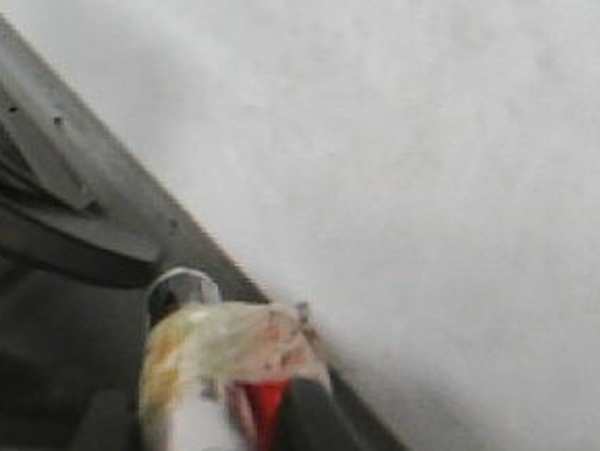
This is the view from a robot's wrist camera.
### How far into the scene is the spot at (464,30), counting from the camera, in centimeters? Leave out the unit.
22.6

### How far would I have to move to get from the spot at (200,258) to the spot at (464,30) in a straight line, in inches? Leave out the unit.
4.0

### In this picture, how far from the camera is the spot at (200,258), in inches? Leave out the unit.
11.3

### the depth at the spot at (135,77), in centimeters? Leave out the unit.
30.2

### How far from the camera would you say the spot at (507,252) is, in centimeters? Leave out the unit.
22.4

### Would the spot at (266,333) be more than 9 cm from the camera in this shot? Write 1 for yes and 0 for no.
1

